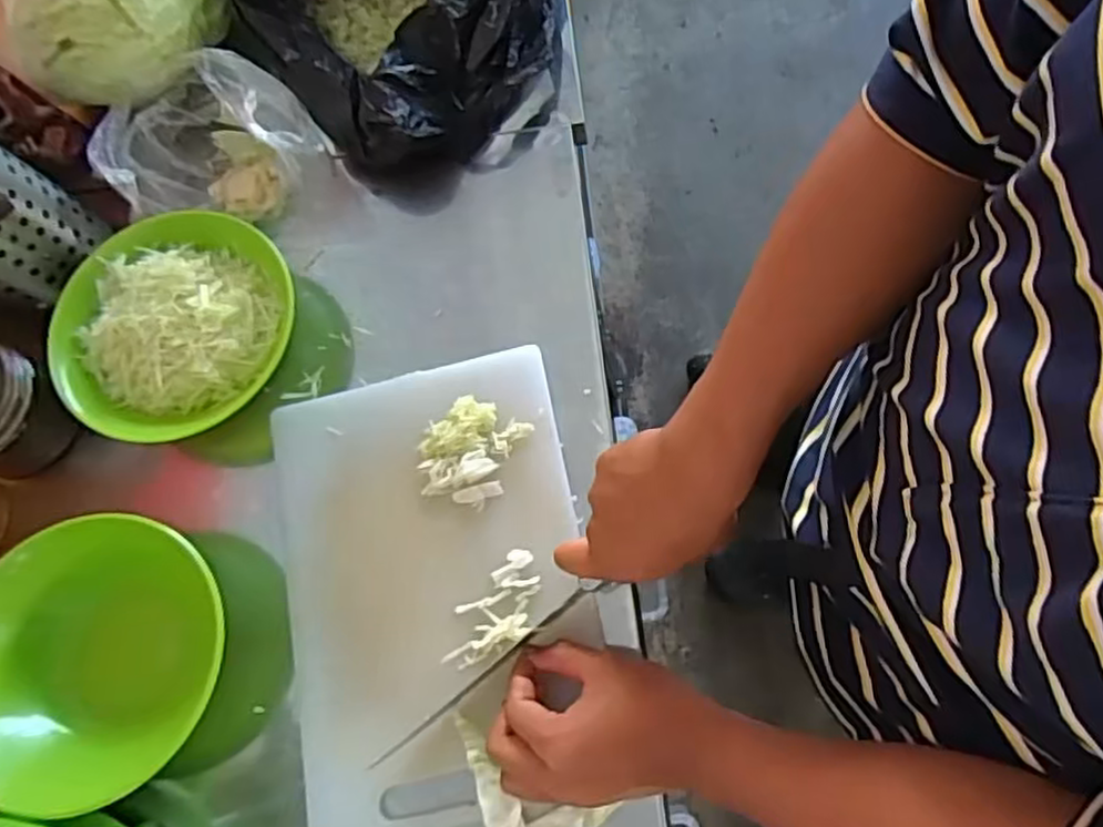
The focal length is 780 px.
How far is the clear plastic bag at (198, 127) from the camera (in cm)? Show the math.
Edges: (130, 216), (289, 89)
Actual size ≈ 15.8 cm
Size in pixels = √((289 − 130)² + (216 − 89)²) = 203 px
Depth = focal length × actual size ÷ size in pixels = 780 × 15.8 ÷ 203 = 60.7 cm
